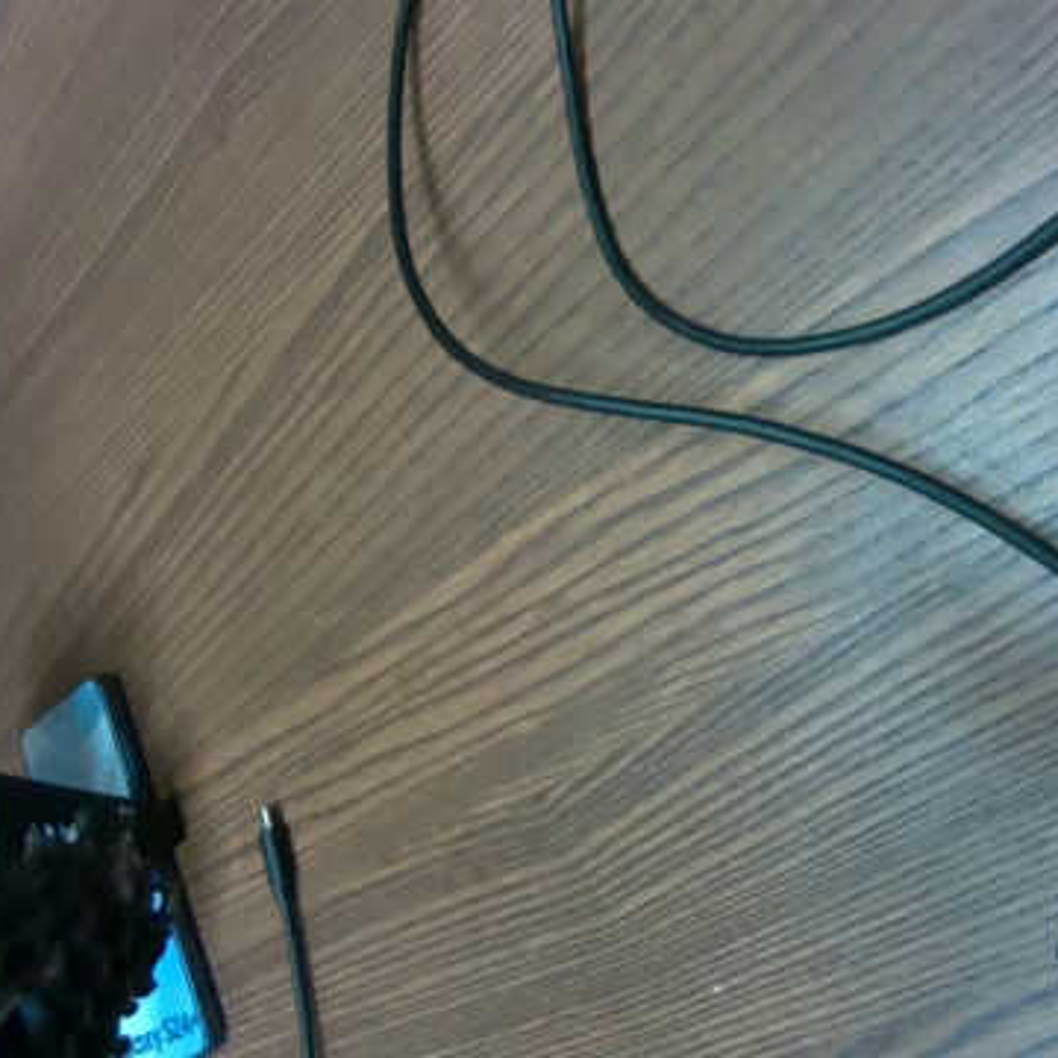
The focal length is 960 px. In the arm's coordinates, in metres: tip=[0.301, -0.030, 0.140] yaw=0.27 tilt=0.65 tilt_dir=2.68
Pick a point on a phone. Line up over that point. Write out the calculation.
Phone: at (86, 753)
Where the gripper would land: (948, 667)
Gap right in the picture ≈ -0.345 m
Gap up in the picture ≈ -0.065 m
Picture right, in the arm's axes = (cos(yaw), sin(yaw)) = (cos(0.27), sin(0.27)) = (0.964, 0.267)
Picture up, in the arm's axes = (-sin(yaw), cos(yaw)) = (-0.267, 0.964)
Move = gap right × picture right + gap up × picture up = -0.345 × (0.964, 0.267) + (-0.065) × (-0.267, 0.964) = (-0.315, -0.155) m
New position = tip + move = (0.301, -0.030) + (-0.315, -0.155) = (-0.014, -0.185) m
Distance to move = √((-0.315)² + (-0.155)²) = 0.351 m
Lined up already (within 0.02 m)? 0.351 ≥ 0.02, so no
